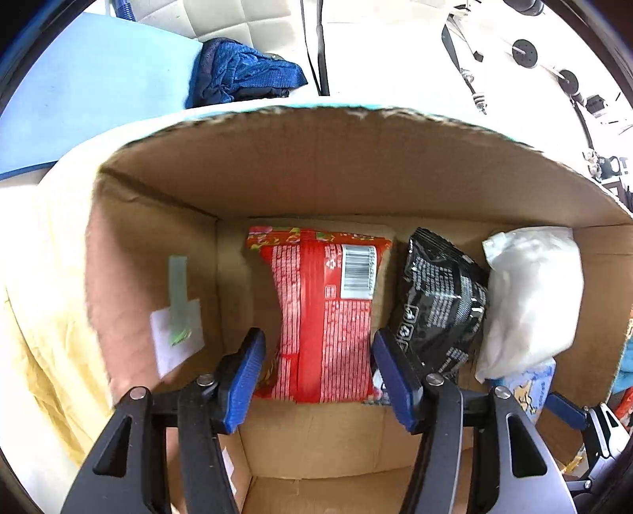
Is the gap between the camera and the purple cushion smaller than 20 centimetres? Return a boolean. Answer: purple cushion not found
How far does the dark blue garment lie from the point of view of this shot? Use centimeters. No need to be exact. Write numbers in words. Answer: thirty-seven centimetres
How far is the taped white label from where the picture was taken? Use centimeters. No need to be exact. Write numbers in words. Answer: ten centimetres
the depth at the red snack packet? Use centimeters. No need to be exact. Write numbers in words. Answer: twelve centimetres
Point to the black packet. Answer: 439,301
